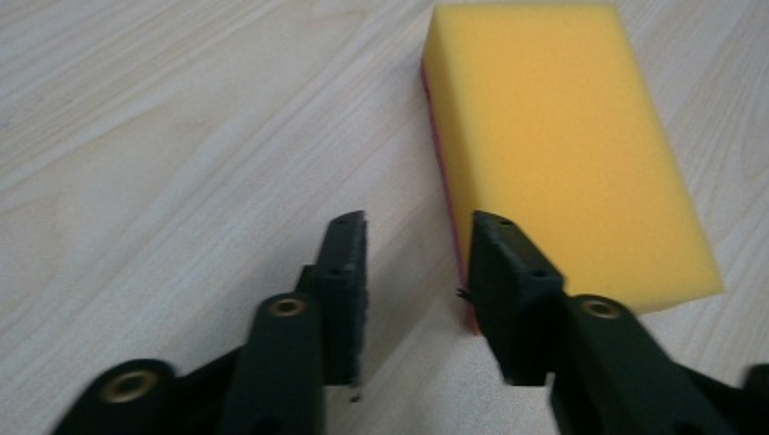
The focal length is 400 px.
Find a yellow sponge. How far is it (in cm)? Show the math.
Location: (555, 154)
Endpoints: (445, 177), (662, 134)
Size in pixels = sqrt((662 - 445)^2 + (177 - 134)^2) = 221 px
Physical size ≈ 7.3 cm
Depth = focal length * physical size / size in pixels = 400 * 7.3 / 221 = 13.2 cm
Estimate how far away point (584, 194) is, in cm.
11.9
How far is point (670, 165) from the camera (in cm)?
12.6
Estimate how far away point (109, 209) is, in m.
0.13
